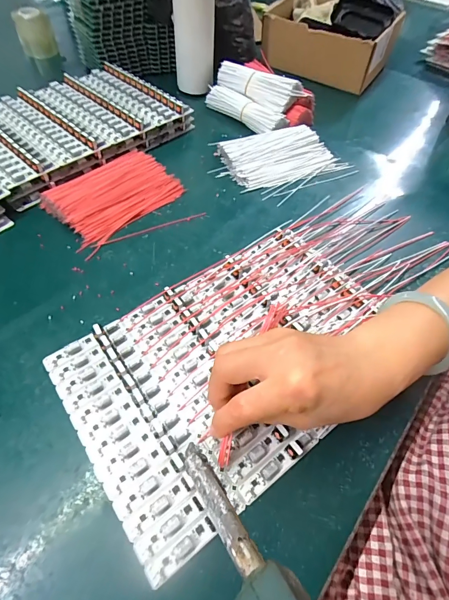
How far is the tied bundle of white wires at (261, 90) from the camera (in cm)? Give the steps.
Edge pixels: (218, 71), (305, 95)
Real span ≈ 14.5 cm
Span in pixels = √((305 - 218)² + (95 - 71)²) = 90 px
Focal length ≈ 340 px
Depth = focal length · real span / span in pixels = 340 · 14.5 / 90 = 54.8 cm
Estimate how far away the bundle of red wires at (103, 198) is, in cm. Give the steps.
Edge pixels: (67, 225), (159, 162)
Real span ≈ 13.9 cm
Span in pixels = √((159 - 67)² + (225 - 162)²) = 112 px
Depth = focal length · real span / span in pixels = 340 · 13.9 / 112 = 42.2 cm
